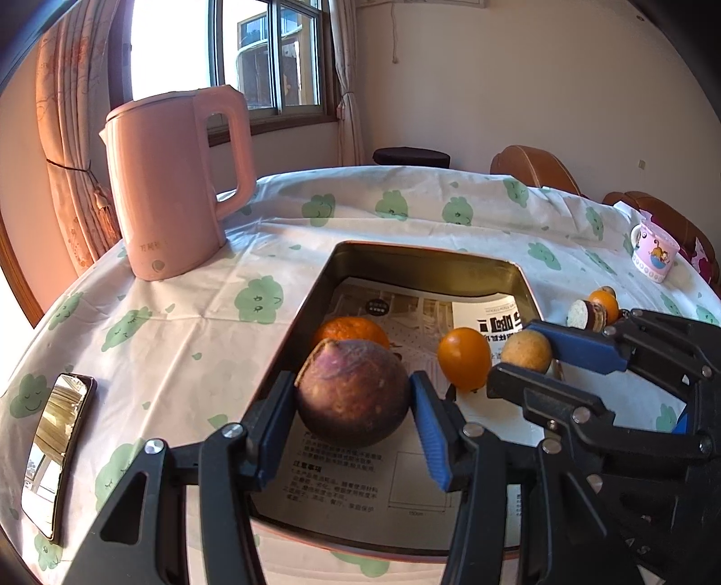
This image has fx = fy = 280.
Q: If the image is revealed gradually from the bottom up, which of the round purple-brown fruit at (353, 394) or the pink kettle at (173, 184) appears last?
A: the pink kettle
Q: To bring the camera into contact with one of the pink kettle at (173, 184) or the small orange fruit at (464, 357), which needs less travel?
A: the small orange fruit
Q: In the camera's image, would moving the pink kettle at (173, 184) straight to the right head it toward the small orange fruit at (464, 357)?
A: yes
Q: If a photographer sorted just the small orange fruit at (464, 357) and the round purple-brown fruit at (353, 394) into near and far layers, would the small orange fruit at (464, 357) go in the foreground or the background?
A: the background
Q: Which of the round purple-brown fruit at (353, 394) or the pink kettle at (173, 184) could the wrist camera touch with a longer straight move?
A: the pink kettle
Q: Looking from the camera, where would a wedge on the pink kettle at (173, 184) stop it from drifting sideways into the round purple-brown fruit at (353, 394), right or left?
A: right
